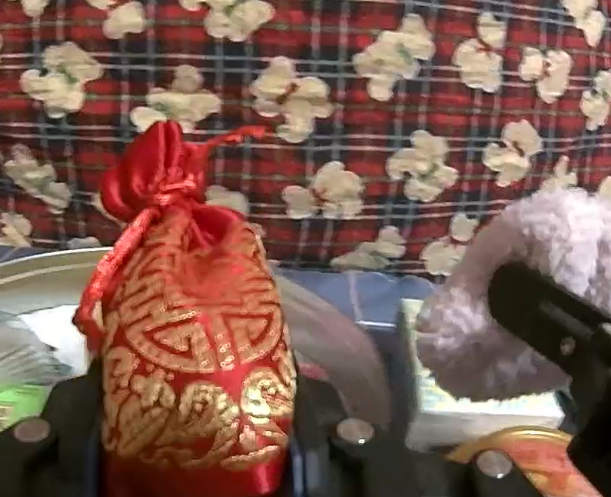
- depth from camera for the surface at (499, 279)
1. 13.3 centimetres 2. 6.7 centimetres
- 1
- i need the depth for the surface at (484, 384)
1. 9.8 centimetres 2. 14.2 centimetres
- 2
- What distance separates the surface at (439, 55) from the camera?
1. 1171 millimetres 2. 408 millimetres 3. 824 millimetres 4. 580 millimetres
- 2
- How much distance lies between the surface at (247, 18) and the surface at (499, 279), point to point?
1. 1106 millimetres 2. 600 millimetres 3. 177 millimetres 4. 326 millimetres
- 4
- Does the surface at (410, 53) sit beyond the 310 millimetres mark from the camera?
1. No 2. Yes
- 2
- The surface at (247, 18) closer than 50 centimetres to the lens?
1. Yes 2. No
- 1
